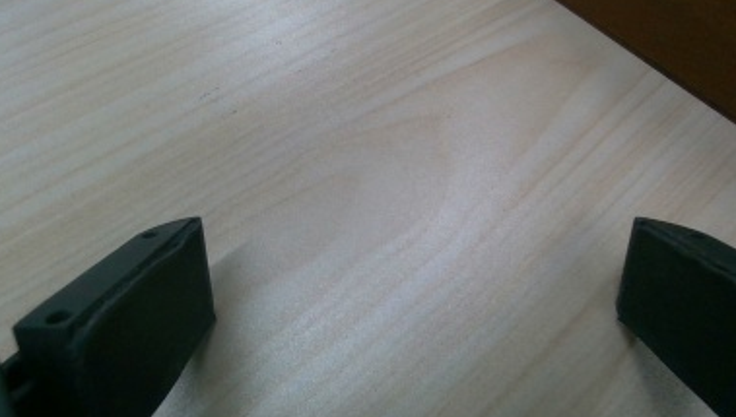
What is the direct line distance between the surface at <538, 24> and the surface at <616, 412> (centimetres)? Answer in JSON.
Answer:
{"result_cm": 12.7}
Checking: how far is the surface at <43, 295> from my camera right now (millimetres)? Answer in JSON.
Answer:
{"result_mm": 106}
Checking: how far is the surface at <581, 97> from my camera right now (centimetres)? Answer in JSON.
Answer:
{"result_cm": 13.7}
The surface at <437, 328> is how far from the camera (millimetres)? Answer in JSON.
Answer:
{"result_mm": 106}
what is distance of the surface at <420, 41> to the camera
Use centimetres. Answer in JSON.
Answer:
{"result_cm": 14.6}
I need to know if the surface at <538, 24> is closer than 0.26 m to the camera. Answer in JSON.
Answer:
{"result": true}
